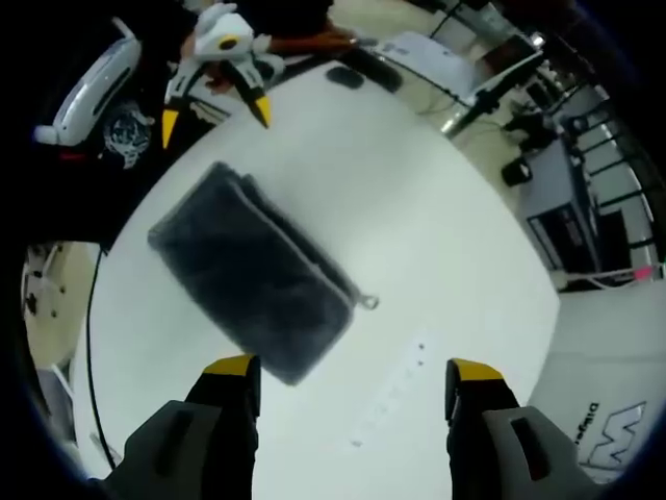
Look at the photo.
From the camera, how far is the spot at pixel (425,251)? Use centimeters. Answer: Around 39.4 centimeters.
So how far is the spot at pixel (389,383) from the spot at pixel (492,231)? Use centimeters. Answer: Around 43.1 centimeters.
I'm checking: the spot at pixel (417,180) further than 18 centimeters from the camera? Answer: Yes.
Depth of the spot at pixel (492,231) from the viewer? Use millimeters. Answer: Around 466 millimeters.
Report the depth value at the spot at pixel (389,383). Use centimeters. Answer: Around 33.6 centimeters.
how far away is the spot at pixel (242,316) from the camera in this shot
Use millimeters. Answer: Around 276 millimeters.
